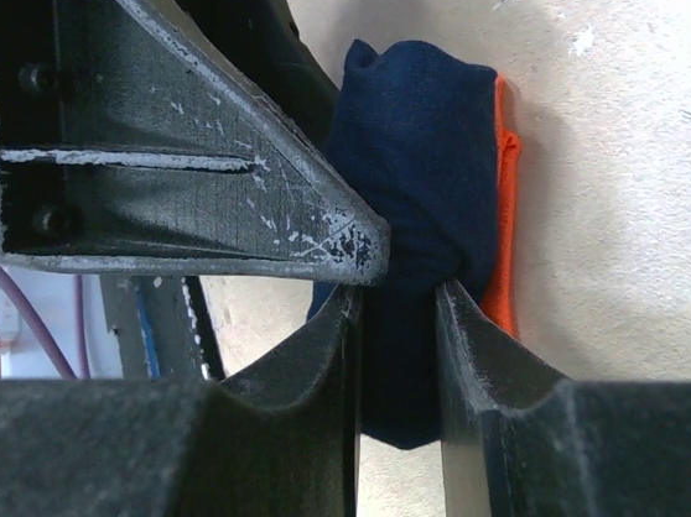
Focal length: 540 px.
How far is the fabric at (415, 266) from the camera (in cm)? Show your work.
Actual span ≈ 10.0 cm
Edge pixels: (413, 42), (418, 446)
Span in pixels = √((418 - 413)² + (446 - 42)²) = 404 px
Distance = focal length · actual span / span in pixels = 540 · 10.0 / 404 = 13.4 cm
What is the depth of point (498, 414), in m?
0.056
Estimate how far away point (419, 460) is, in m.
0.175
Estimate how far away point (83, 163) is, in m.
0.109
